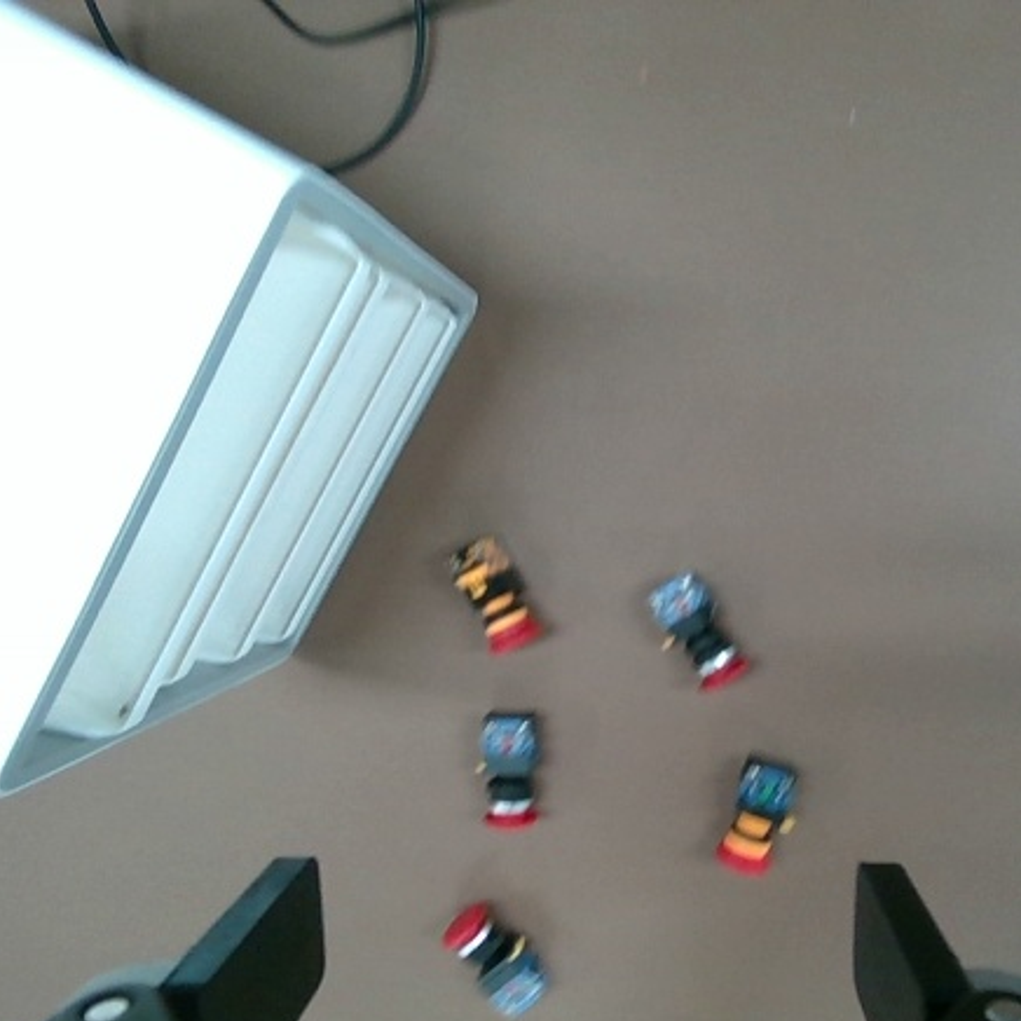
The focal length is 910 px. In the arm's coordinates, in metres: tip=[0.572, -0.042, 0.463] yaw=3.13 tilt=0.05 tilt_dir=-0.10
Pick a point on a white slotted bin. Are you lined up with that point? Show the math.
White slotted bin: pixel (146, 446)
Where the gripper would land: (663, 609)
Error right in the picture ≈ -0.187 m
Error up in the picture ≈ 0.099 m
Picture right, in the arm's axes = (cos(yaw), sin(yaw)) = (cos(3.13), sin(3.13)) = (-1.000, 0.012)
Picture up, in the arm's axes = (-sin(yaw), cos(yaw)) = (-0.012, -1.000)
Move = error right × picture right + error up × picture up = -0.187 × (-1.000, 0.012) + 0.099 × (-0.012, -1.000) = (0.186, -0.101) m
New position = tip + move = (0.572, -0.042) + (0.186, -0.101) = (0.758, -0.143) m
Distance to move = √(0.186² + (-0.101)²) = 0.212 m
Lined up (within 0.02 m)? 0.212 ≥ 0.02, so no
